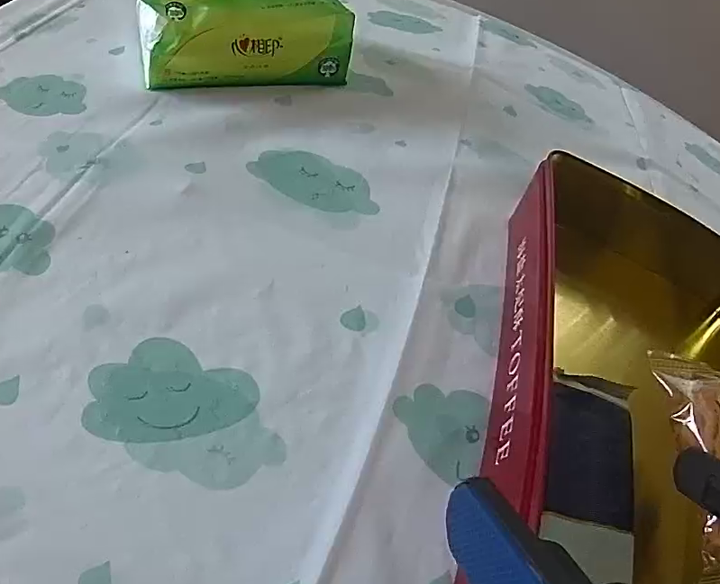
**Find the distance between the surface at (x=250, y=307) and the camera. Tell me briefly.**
23 cm.

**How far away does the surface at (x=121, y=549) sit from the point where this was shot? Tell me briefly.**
Around 16 cm.

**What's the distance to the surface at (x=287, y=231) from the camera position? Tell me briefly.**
Its depth is about 27 cm.

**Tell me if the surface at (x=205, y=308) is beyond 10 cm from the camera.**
Yes.

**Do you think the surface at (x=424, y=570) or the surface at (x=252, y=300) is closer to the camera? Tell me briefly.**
The surface at (x=424, y=570), I think.

